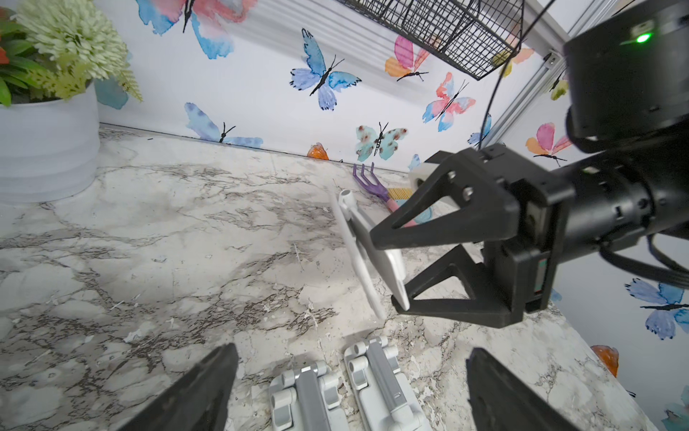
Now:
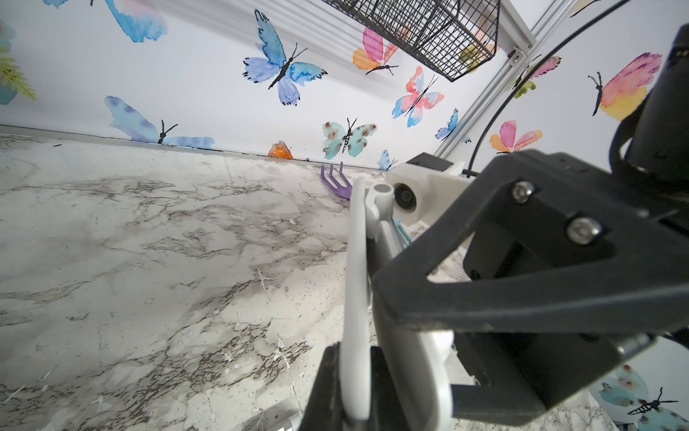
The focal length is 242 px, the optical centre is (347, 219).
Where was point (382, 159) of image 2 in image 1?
[413, 163]
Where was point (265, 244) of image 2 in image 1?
[301, 224]
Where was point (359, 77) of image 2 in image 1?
[391, 84]
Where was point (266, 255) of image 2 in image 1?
[302, 234]
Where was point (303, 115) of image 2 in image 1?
[339, 119]
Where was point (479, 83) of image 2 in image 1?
[514, 87]
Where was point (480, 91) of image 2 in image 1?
[515, 95]
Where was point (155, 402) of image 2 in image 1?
[210, 331]
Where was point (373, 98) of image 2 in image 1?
[404, 103]
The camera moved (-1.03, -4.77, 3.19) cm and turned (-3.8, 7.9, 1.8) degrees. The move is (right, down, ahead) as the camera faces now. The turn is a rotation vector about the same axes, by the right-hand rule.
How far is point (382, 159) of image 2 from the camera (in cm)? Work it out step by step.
Same point in image 1: (413, 163)
Lens distortion: small
Without the rotation = (413, 163) rotated by (3.8, -7.9, -1.8) degrees = (377, 146)
Parallax in y = 146 − 159 = -13 px
Pixels from centre = 146 − 219 = -73 px
Depth = (focal length × move down − pixels from centre × move ahead) / parallax = (242 × (-4.77) − (-73) × 3.19) / (-13) = (-1154.34 − (-232.87)) / (-13) = -921.47 / (-13) = 70.9 cm
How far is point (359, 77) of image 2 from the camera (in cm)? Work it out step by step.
Same point in image 1: (391, 84)
Lens distortion: small, but non-square pixels can throw off triangulation
Estimated depth ≈ 48.7 cm
